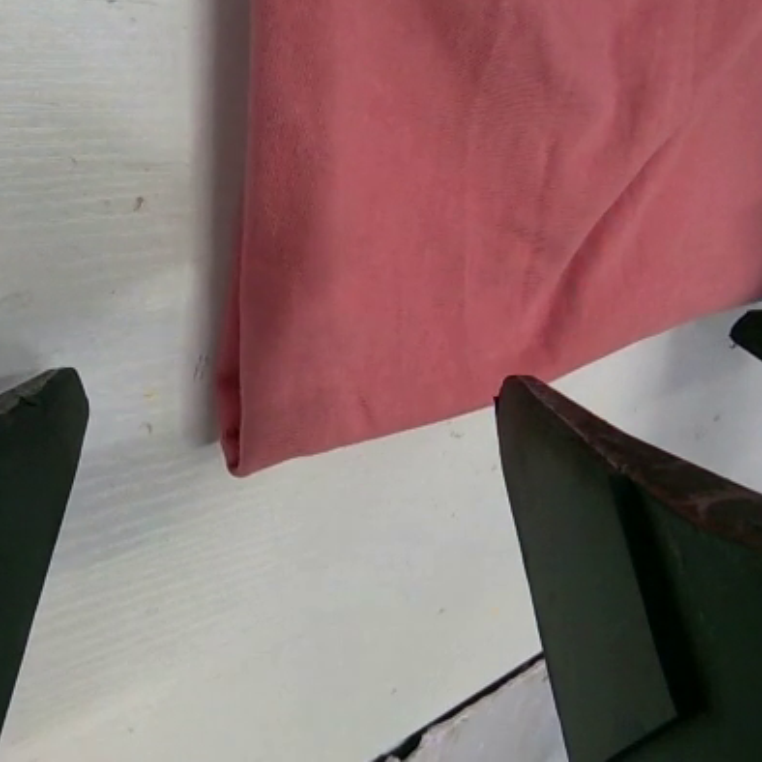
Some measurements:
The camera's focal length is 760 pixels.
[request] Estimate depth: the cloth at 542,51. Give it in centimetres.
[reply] About 19.1 cm.
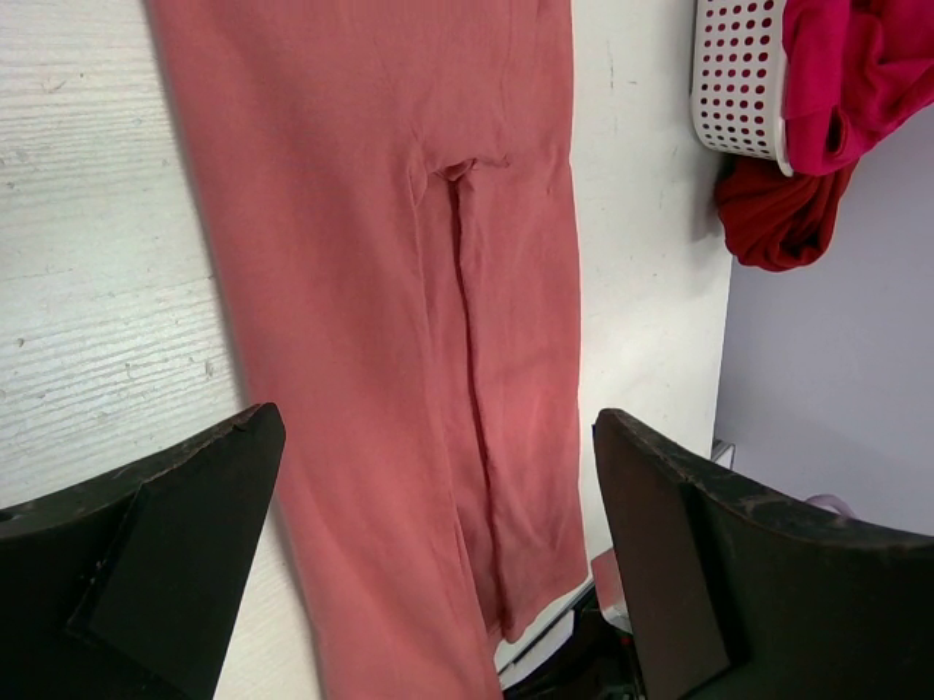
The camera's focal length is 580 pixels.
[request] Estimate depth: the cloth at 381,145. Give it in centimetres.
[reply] About 28.7 cm.
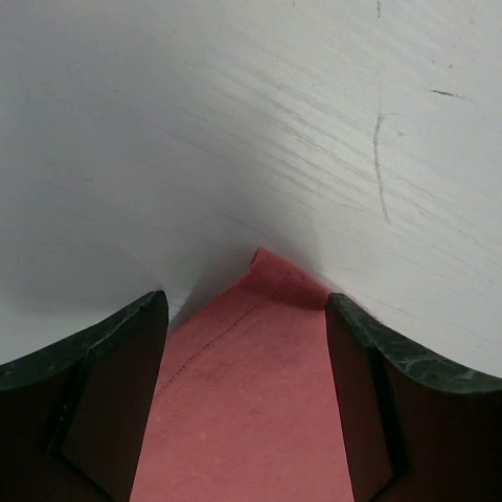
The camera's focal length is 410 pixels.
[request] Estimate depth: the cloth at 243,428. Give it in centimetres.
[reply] About 18.7 cm.
